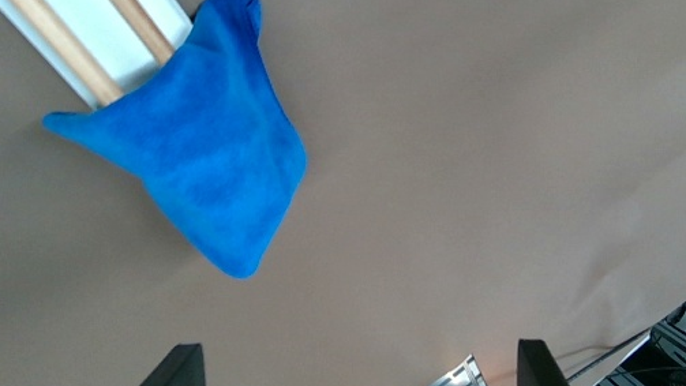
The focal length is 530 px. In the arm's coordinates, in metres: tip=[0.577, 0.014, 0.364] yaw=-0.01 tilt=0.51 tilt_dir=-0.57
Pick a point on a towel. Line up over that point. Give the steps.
Towel: at (202, 153)
Where the gripper would land: (230, 132)
Error right in the image ≈ -0.022 m
Error up in the image ≈ -0.007 m
Image right, in the arm's axes = (cos(yaw), sin(yaw)) = (cos(-0.01), sin(-0.01)) = (1.000, -0.010)
Image up, in the arm's axes = (-sin(yaw), cos(yaw)) = (0.010, 1.000)
Move = error right × image right + error up × image up = -0.022 × (1.000, -0.010) + (-0.007) × (0.010, 1.000) = (-0.022, -0.007) m
Target = tip + move = (0.577, 0.014) + (-0.022, -0.007) = (0.555, 0.007) m
Length of the move = √((-0.022)² + (-0.007)²) = 0.023 m
Lined up before the move (within 0.02 m)? 0.023 ≥ 0.02, so no
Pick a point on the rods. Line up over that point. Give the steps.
Rods: at (45, 22)
Where the gripper would land: (230, 132)
Error right in the image ≈ -0.094 m
Error up in the image ≈ 0.085 m
Image right, in the arm's axes = (cos(yaw), sin(yaw)) = (cos(-0.01), sin(-0.01)) = (1.000, -0.010)
Image up, in the arm's axes = (-sin(yaw), cos(yaw)) = (0.010, 1.000)
Move = error right × image right + error up × image up = -0.094 × (1.000, -0.010) + 0.085 × (0.010, 1.000) = (-0.093, 0.086) m
Target = tip + move = (0.577, 0.014) + (-0.093, 0.086) = (0.484, 0.100) m
Length of the move = √((-0.093)² + 0.086²) = 0.127 m
Lined up before the move (within 0.02 m)? 0.127 ≥ 0.02, so no
